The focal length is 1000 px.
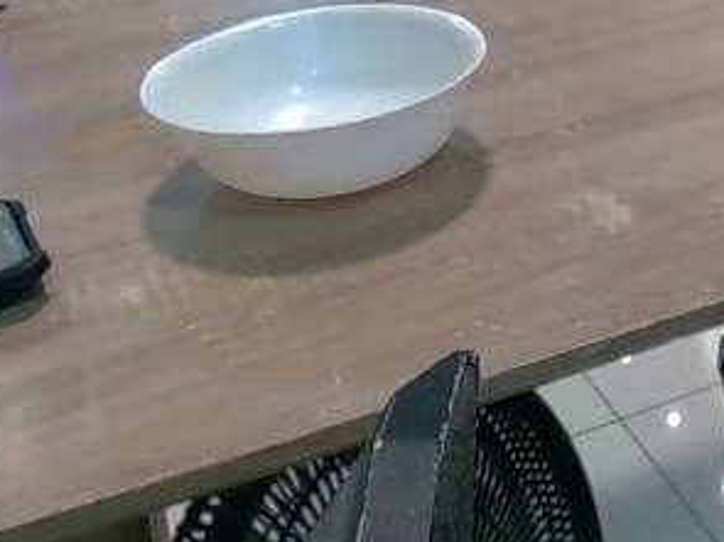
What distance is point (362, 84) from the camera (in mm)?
496

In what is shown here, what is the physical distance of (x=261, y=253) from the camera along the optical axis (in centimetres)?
40.1

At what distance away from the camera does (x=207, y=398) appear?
1.079 ft

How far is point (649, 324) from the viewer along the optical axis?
0.320 meters

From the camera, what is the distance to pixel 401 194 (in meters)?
0.422

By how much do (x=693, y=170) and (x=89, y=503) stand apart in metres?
0.260

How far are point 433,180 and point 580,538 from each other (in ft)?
1.005

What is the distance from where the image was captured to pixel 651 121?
1.458 feet

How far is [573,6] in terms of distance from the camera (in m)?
0.605

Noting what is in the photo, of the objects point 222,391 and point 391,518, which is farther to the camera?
point 222,391

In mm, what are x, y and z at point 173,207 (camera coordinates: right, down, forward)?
(-80, -28, 448)

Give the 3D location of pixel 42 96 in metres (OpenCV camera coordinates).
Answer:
(-0.180, -0.100, 0.603)

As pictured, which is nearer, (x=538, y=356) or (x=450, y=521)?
(x=450, y=521)

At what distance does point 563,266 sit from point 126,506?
0.165 m

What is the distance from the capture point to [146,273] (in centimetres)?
40.3

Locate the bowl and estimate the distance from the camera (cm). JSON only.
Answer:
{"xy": [310, 91], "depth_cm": 49.4}

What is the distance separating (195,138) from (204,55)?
3.24 inches
